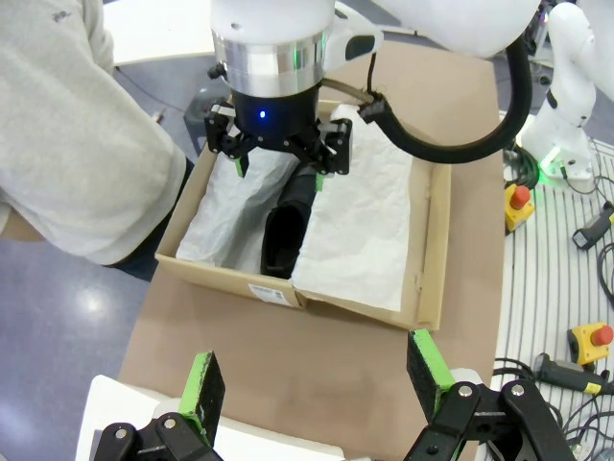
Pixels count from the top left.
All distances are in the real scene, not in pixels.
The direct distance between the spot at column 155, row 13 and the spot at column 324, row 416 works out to 137.2 centimeters.
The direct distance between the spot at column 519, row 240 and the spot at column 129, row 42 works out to 129.4 centimeters.
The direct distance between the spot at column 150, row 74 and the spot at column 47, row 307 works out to 186.0 centimeters.
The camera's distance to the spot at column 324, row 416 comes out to 48.7 centimeters.
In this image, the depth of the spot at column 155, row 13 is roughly 98.7 centimeters.
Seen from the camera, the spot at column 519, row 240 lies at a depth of 66.0 centimeters.
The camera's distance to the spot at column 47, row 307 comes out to 161.8 centimeters.
